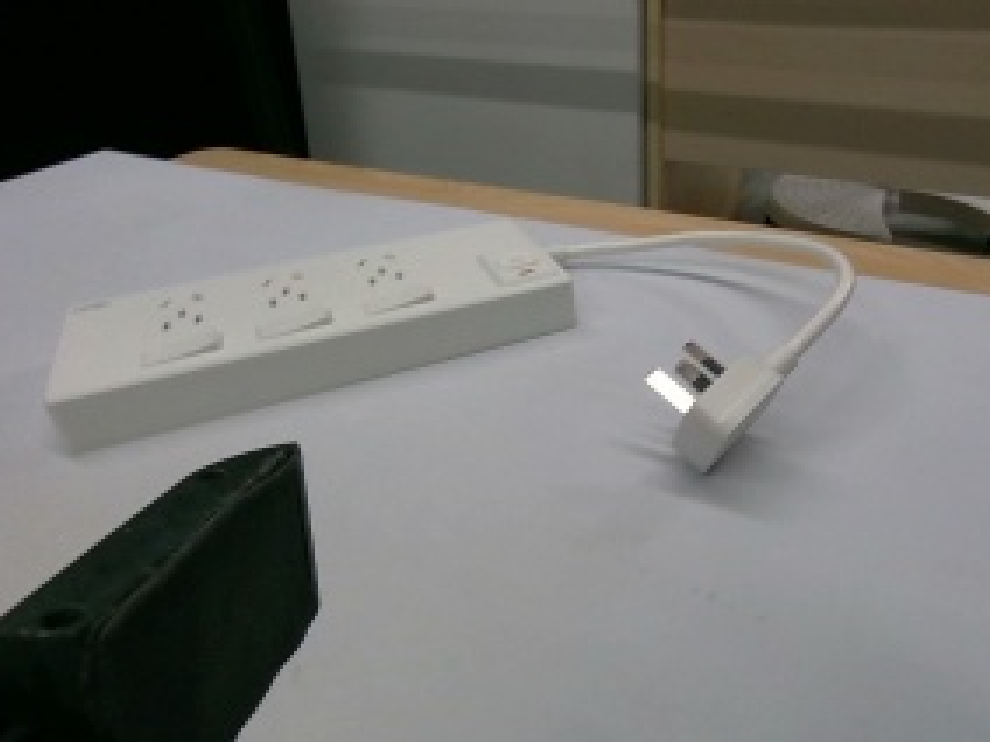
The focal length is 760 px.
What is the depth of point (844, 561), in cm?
23.2
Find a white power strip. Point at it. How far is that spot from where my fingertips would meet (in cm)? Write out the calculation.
Where the fingertips would meet: at (660, 463), depth ≈ 11.2 cm
White power strip: at (197, 351), depth ≈ 30.0 cm
Forward = object depth - fingertip depth = 30.0 - 11.2 = 18.8 cm
Right of the fingertips ≈ -16.8 cm
Down from the fingertips ≈ -3.3 cm
Distance = √(forward² + right² + down²) = √(18.8² + (-16.8)² + (-3.3)²) = 25.4 cm
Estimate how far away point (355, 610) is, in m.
0.223
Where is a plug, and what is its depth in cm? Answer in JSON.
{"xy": [718, 393], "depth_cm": 24.6}
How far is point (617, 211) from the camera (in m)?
0.533
